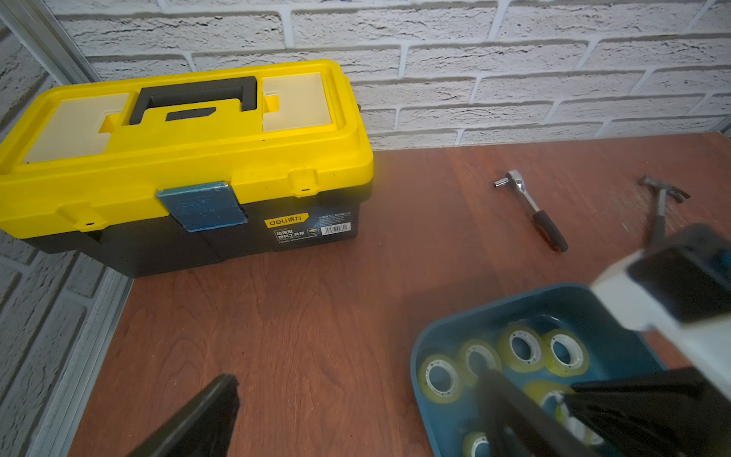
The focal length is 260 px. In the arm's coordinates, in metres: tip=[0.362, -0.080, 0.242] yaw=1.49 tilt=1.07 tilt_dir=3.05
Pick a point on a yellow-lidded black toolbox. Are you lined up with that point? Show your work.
Yellow-lidded black toolbox: at (161, 173)
Spot straight below the gripper: (359, 408)
Offset right in the image ~ -0.183 m
Offset up in the image ~ 0.166 m
Image right, in the arm's axes = (cos(yaw), sin(yaw)) = (cos(1.49), sin(1.49)) = (0.081, 0.997)
Image up, in the arm's axes = (-sin(yaw), cos(yaw)) = (-0.997, 0.081)
Move = offset right * image right + offset up * image up = -0.183 * (0.081, 0.997) + 0.166 * (-0.997, 0.081) = (-0.180, -0.169) m
Goal = tip + move = (0.362, -0.080) + (-0.180, -0.169) = (0.182, -0.249) m
Distance to move = sqrt((-0.180)**2 + (-0.169)**2) = 0.247 m
Lined up (within 0.02 m)? 0.247 >= 0.02, so no
